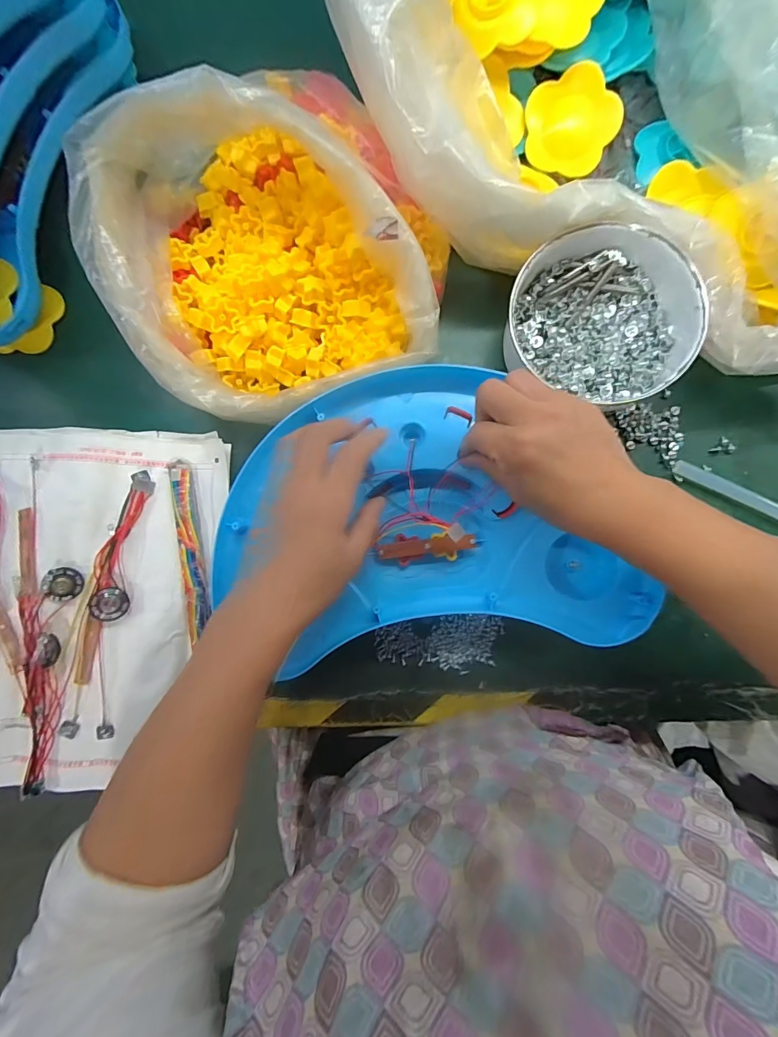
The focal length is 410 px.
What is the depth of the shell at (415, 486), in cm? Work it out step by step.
Edge pixels: (210, 600), (620, 558)
Actual size ≈ 33.0 cm
Apparent size = √((620 − 210)² + (600 − 558)²) = 412 px
Depth = focal length × actual size ÷ apparent size = 410 × 33.0 ÷ 412 = 32.8 cm
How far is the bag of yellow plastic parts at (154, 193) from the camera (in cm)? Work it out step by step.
Edge pixels: (149, 81), (287, 414)
Actual size ≈ 27.7 cm
Apparent size = √((287 − 149)² + (414 − 81)²) = 360 px
Depth = focal length × actual size ÷ apparent size = 410 × 27.7 ÷ 360 = 31.5 cm
